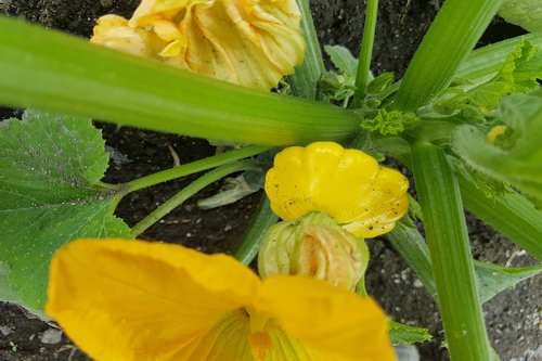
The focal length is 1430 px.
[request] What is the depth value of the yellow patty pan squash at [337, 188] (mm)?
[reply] Looks like 719 mm.
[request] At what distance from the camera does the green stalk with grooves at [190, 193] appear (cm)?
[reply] It's roughly 82.2 cm from the lens.
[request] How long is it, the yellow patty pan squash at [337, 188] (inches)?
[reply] I make the yellow patty pan squash at [337, 188] about 2.9 in.
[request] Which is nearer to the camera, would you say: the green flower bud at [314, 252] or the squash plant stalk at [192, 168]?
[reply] The nearer one is the green flower bud.
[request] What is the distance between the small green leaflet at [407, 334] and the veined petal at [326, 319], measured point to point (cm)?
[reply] Roughly 20.7 cm.
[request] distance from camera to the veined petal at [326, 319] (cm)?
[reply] Looks like 57.4 cm.
